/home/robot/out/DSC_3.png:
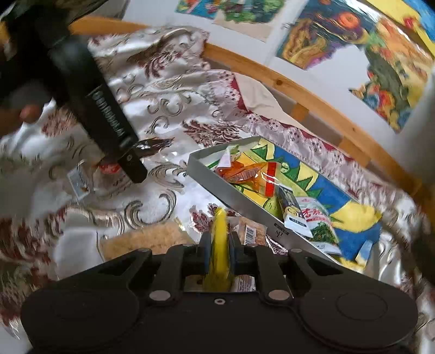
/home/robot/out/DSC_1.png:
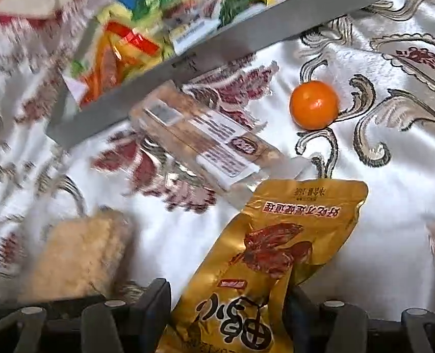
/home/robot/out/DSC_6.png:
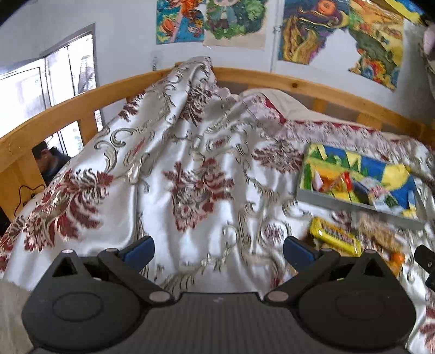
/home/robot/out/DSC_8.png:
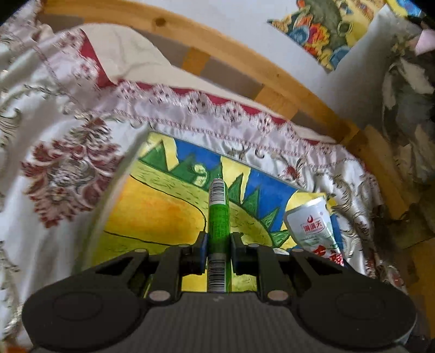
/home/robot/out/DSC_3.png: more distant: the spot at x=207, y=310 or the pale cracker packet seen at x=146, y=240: The pale cracker packet seen at x=146, y=240
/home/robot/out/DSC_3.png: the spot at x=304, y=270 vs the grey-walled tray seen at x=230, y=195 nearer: The spot at x=304, y=270
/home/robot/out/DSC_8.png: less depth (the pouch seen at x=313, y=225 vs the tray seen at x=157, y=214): The pouch
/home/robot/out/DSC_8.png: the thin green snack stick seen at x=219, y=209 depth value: 0.15 metres
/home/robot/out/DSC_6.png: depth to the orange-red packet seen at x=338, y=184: 0.42 metres
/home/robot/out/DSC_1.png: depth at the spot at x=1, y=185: 0.42 metres
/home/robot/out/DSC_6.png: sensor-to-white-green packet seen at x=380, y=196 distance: 0.37 metres
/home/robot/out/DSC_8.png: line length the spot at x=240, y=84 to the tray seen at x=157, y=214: 0.35 metres
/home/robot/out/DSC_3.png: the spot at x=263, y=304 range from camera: 0.05 metres
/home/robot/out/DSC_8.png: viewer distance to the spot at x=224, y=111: 0.36 metres
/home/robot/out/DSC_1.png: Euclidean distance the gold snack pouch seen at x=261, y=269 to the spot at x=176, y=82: 0.23 metres
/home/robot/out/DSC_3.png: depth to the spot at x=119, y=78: 0.39 metres
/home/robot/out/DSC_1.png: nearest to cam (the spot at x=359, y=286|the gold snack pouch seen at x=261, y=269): The gold snack pouch seen at x=261, y=269
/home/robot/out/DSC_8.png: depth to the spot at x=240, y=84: 0.42 metres
